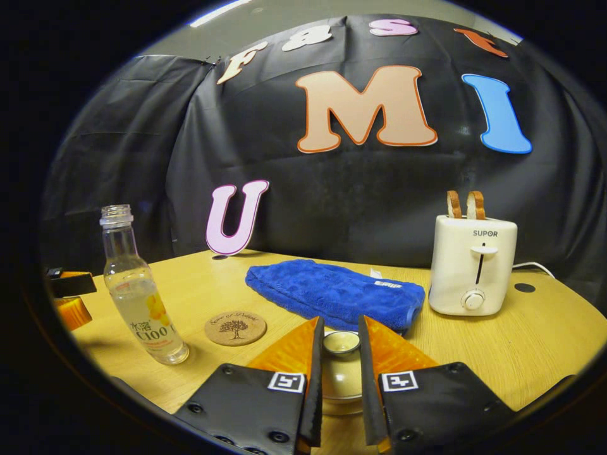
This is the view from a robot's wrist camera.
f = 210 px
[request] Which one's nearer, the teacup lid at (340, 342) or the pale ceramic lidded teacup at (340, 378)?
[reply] the pale ceramic lidded teacup
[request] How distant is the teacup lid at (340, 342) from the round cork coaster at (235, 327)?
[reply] The distance is about 0.209 meters.
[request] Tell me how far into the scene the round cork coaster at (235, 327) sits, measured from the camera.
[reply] Maybe 0.259 meters.
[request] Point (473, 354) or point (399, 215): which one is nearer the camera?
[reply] I'd say point (473, 354).
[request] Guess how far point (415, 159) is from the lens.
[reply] It's roughly 0.440 meters from the lens.
